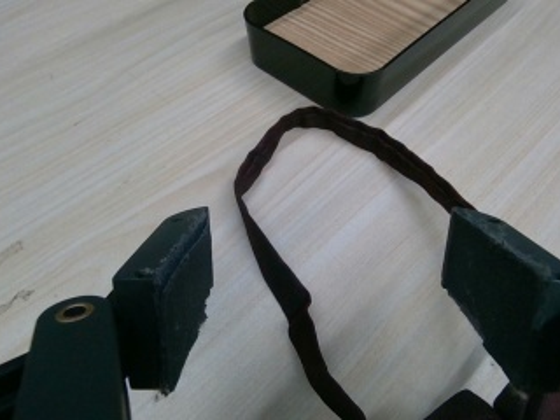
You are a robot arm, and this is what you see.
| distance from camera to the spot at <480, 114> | 21 centimeters |
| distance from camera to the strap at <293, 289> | 16 centimeters |
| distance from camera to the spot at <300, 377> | 14 centimeters |
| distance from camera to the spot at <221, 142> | 21 centimeters |
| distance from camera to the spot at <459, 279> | 9 centimeters |
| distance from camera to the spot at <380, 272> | 16 centimeters |
